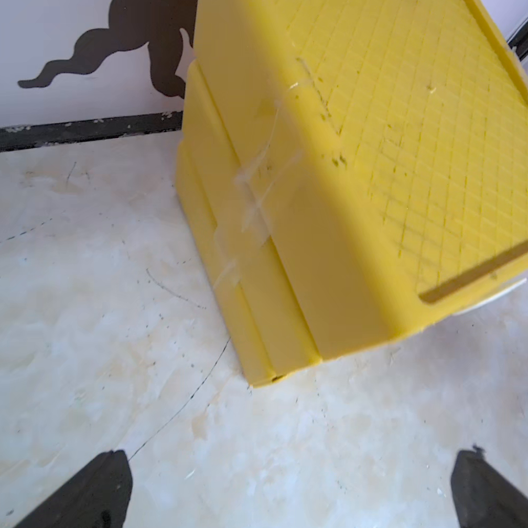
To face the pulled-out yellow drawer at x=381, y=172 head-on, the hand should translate 4.4 centimetres to the right and 5.5 centimetres up.
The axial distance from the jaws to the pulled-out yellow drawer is 9.5 centimetres.
